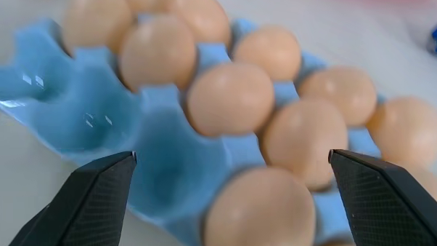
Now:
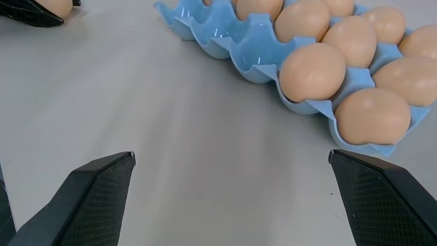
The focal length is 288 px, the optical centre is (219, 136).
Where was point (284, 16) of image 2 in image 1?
[202, 92]
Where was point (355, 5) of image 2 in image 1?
[302, 55]
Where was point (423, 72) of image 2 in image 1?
hidden
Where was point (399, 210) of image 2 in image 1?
on the gripper
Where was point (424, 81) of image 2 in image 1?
hidden
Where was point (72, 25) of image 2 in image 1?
out of view
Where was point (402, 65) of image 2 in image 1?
hidden
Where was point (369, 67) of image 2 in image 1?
hidden
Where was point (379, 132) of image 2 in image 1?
out of view
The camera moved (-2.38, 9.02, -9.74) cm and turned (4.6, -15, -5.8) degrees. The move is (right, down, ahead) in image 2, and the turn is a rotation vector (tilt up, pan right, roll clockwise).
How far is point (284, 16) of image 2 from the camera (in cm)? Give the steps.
In image 1: (202, 92)
Lens distortion: small
Without the rotation = (202, 92) rotated by (-4.6, 15, 5.8) degrees = (281, 117)
Disparity in y = 117 - 16 = 101 px
Pixels from centre = 117 - 136 = -19 px
Depth = (focal length * move down - pixels from centre * move ahead) / disparity = (288 * 9.02 - (-19) * (-9.74)) / 101 = (2597.76 - 185.06) / 101 = 2412.7 / 101 = 23.9 cm
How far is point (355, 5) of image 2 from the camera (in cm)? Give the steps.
In image 1: (302, 55)
Lens distortion: small
Without the rotation = (302, 55) rotated by (-4.6, 15, 5.8) degrees = (398, 85)
Disparity in y = 85 - 5 = 80 px
Pixels from centre = 85 - 136 = -51 px
Depth = (focal length * move down - pixels from centre * move ahead) / disparity = (288 * 9.02 - (-51) * (-9.74)) / 80 = (2597.76 - 496.74) / 80 = 2101.02 / 80 = 26.3 cm
